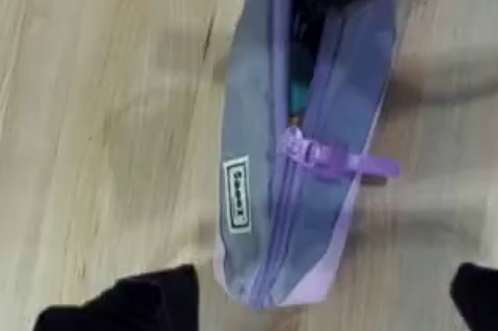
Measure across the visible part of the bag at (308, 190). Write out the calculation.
Physical size ≈ 15.5 cm
Endpoints: (303, 302), (318, 11)
Size in pixels = sqrt((318 - 303)^2 + (302 - 11)^2) = 291 px
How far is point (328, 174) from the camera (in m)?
0.272
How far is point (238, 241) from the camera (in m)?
0.293
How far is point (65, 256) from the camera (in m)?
0.390
